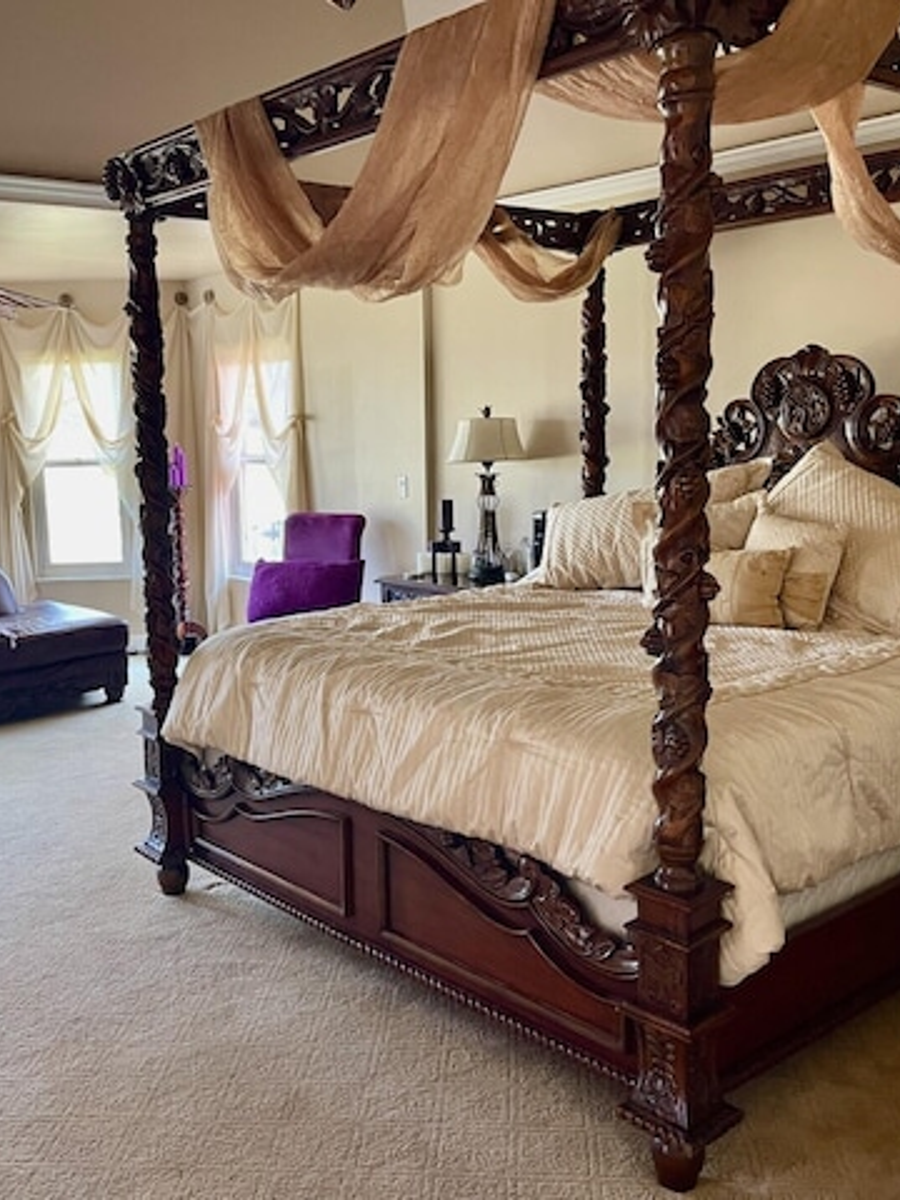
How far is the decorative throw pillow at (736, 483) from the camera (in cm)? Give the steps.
Opposite edges: (709, 484), (772, 470)
Real size ≈ 24.6 cm
Apparent size = √((772 − 709)² + (484 − 470)²) = 65 px
Focal length ≈ 1150 px
Distance = focal length × real size / apparent size = 1150 × 24.6 / 65 = 435.2 cm
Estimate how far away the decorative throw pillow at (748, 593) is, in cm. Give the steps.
Opposite edges: (708, 566), (789, 566)
Real size ≈ 26.2 cm
Apparent size = 789 − 708 = 81 px
Distance = focal length × real size / apparent size = 1150 × 26.2 / 81 = 372.0 cm
